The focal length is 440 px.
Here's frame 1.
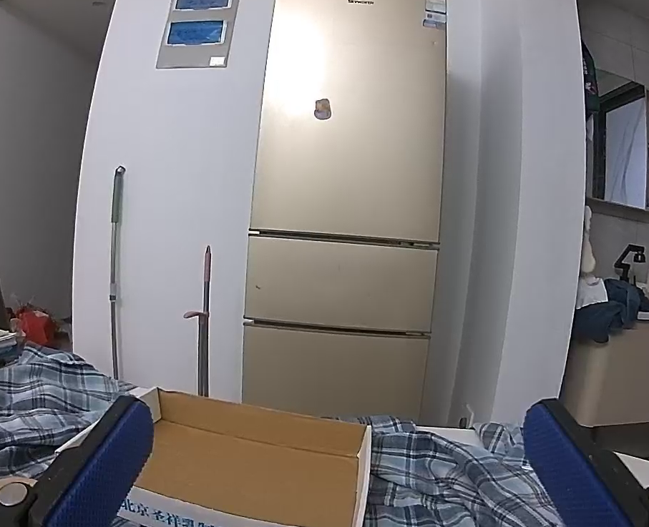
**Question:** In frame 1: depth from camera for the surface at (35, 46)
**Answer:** 2589 mm

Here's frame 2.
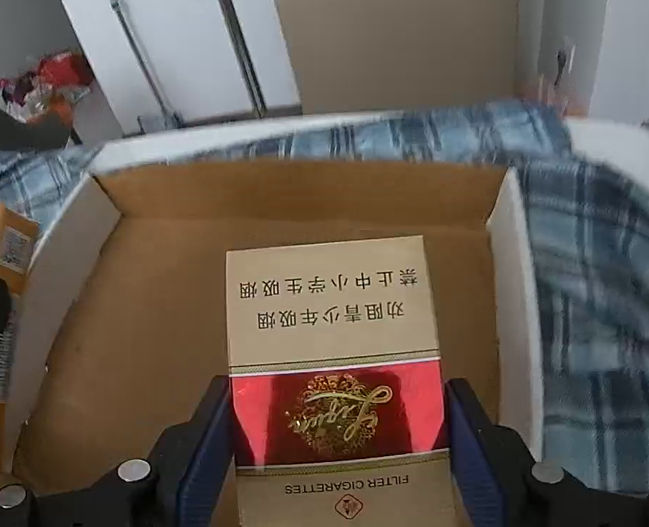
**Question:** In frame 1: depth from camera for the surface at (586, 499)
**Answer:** 70 mm

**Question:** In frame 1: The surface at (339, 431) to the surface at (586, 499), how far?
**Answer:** 384 mm

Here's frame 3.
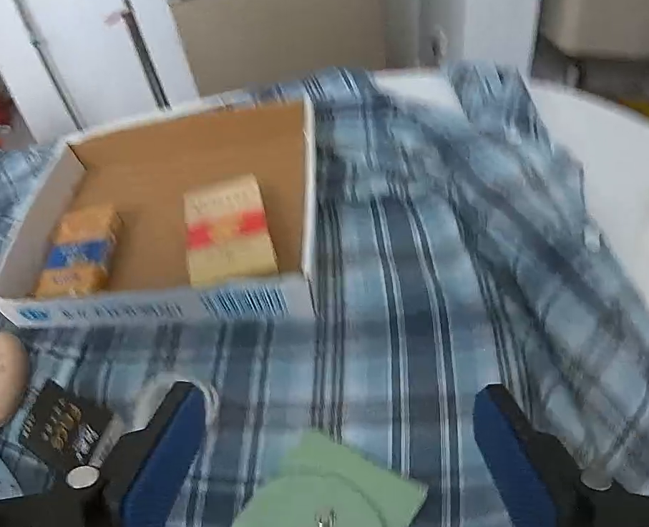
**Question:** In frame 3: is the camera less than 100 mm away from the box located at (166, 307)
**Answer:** no

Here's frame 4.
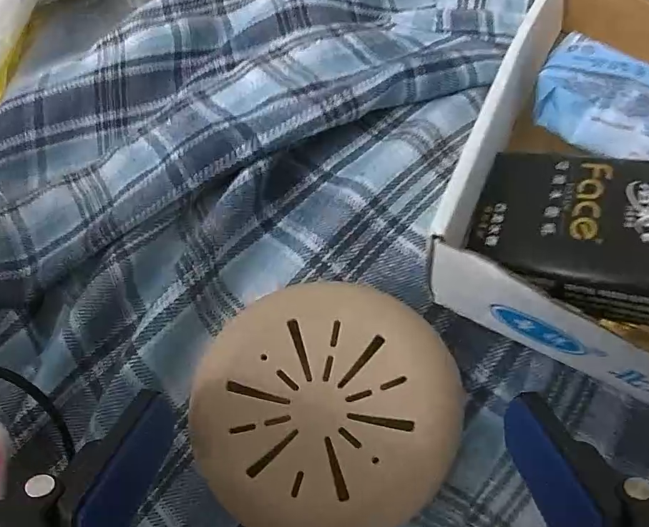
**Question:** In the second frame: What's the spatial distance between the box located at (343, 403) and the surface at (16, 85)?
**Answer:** 3104 mm

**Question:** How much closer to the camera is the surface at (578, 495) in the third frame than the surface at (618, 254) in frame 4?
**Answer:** 35 mm

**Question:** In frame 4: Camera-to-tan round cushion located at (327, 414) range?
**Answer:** 119 mm

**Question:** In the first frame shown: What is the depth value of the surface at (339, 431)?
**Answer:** 431 mm

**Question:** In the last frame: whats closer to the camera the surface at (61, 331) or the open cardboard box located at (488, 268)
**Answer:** the open cardboard box located at (488, 268)

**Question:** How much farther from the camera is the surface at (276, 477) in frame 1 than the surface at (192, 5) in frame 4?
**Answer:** 163 mm

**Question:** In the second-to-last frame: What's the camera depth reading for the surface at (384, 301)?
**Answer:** 265 mm

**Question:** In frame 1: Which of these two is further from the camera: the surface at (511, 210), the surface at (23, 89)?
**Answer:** the surface at (23, 89)

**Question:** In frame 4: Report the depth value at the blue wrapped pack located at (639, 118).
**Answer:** 114 mm

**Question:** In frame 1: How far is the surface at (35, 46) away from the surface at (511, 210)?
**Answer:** 3489 mm

